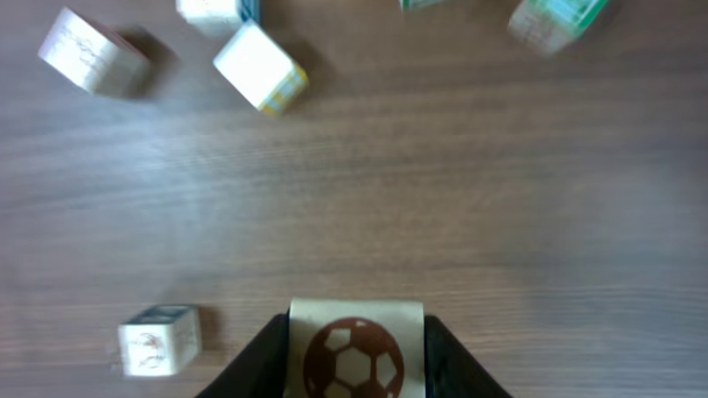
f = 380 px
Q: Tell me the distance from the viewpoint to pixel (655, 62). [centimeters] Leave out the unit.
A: 19.3
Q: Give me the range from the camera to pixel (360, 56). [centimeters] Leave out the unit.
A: 21.0
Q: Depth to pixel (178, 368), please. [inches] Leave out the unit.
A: 8.3
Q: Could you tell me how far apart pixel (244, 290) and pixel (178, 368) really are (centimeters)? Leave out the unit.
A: 5.4
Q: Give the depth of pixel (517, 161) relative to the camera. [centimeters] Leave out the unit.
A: 20.6
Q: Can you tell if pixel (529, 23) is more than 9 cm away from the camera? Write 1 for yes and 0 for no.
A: 1
